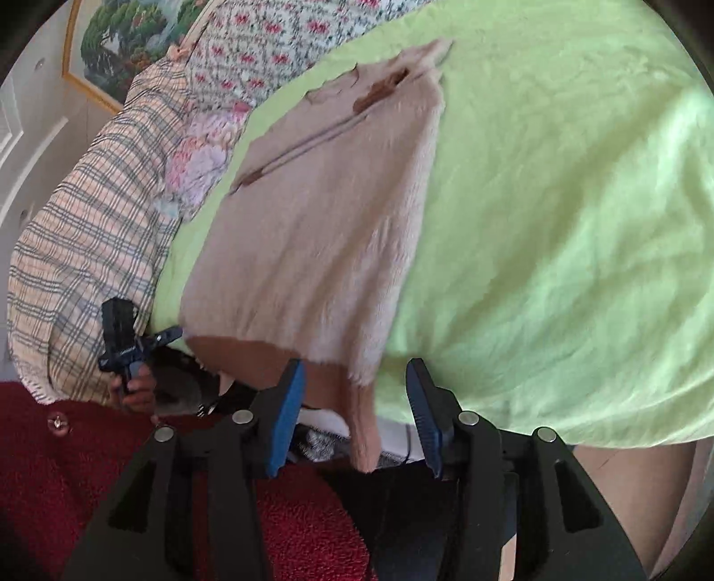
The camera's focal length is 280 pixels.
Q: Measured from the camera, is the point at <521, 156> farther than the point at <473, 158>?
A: No.
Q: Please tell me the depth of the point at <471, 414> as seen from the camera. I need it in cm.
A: 7.8
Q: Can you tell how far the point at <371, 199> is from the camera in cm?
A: 19.9
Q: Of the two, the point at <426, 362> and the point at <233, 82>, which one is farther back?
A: point at <233, 82>
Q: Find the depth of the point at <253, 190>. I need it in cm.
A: 42.8
